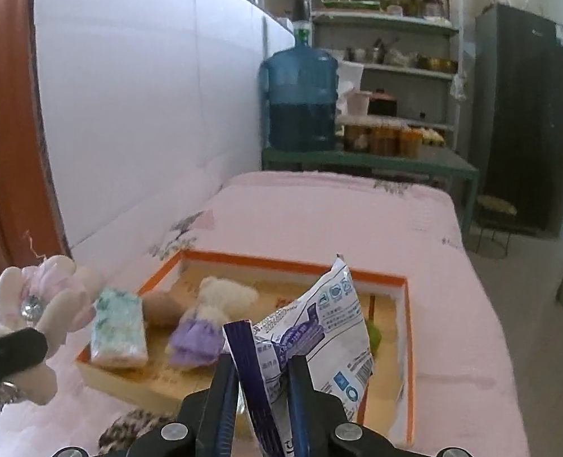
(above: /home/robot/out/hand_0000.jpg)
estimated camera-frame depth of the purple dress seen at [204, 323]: 310 mm
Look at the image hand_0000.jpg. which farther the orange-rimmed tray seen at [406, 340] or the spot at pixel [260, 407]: the orange-rimmed tray seen at [406, 340]
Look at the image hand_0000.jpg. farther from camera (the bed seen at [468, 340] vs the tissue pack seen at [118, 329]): the bed
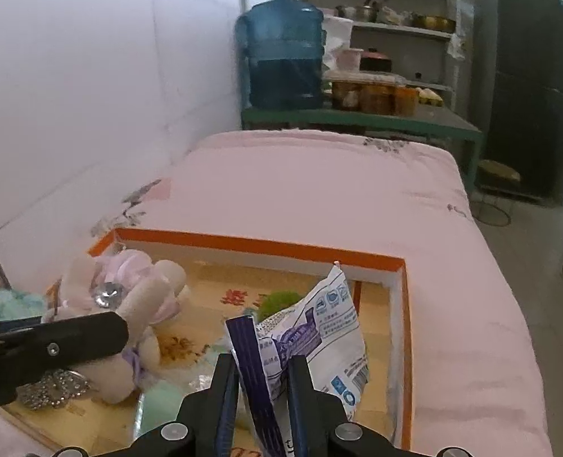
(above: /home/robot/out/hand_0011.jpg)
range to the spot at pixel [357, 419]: 186 mm
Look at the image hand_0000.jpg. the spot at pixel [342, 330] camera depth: 154 mm
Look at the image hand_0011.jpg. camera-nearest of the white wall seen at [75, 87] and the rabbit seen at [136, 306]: the rabbit
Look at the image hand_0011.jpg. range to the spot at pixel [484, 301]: 289 mm
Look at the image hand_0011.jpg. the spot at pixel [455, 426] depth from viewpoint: 180 mm
